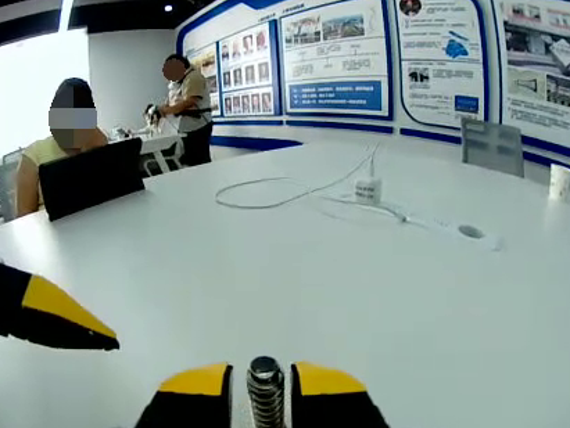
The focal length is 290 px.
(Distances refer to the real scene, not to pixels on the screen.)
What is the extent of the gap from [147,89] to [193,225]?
4620 millimetres

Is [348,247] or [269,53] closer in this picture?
[348,247]

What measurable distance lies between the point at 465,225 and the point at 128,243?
463 mm

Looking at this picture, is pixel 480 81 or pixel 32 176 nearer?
pixel 32 176

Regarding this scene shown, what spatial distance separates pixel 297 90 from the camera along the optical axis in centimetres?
267.7

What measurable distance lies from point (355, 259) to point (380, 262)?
26mm

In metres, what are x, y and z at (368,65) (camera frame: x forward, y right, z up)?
(2.070, 0.685, 1.195)

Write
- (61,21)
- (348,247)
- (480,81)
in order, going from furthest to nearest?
(61,21)
(480,81)
(348,247)

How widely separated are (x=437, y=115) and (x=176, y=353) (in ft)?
7.166

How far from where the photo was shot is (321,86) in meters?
2.472

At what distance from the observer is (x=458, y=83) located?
161.0 cm

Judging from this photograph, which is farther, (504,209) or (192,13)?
(192,13)

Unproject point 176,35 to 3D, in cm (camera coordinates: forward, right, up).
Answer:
(395.9, -173.0, 302.0)

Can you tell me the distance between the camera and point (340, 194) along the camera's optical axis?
0.493m

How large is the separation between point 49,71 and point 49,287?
15.341 ft

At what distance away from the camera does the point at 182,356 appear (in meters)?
0.170

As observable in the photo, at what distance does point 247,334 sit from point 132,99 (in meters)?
4.760

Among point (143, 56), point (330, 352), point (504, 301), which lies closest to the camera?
point (330, 352)

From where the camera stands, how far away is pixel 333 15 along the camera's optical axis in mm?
2090

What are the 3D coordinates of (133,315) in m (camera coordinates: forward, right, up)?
(0.207, -0.124, -0.083)

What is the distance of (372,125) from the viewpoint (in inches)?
88.58

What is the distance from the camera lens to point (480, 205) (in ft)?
1.442

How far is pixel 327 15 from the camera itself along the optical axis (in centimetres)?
212.7
